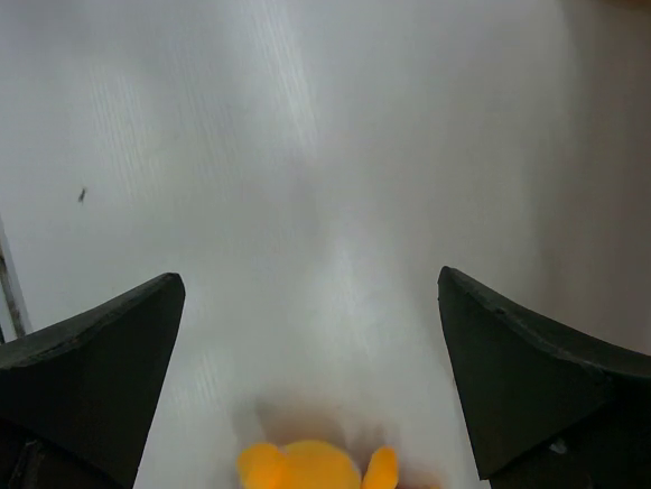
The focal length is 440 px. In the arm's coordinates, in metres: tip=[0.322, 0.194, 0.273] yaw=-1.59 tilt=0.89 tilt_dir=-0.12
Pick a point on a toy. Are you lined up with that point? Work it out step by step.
Toy: at (306, 463)
Where the gripper would land if it went straight down: (287, 249)
Offset right in the image ≈ 0.011 m
Offset up in the image ≈ -0.164 m
Image right, in the arm's axes = (cos(yaw), sin(yaw)) = (cos(-1.59), sin(-1.59)) = (-0.019, -1.000)
Image up, in the arm's axes = (-sin(yaw), cos(yaw)) = (1.000, -0.019)
Move = offset right × image right + offset up × image up = 0.011 × (-0.019, -1.000) + (-0.164) × (1.000, -0.019) = (-0.164, -0.008) m
Goal = tip + move = (0.322, 0.194) + (-0.164, -0.008) = (0.158, 0.186) m
Distance to move = √((-0.164)² + (-0.008)²) = 0.164 m
Lined up (within 0.02 m)? 0.164 ≥ 0.02, so no
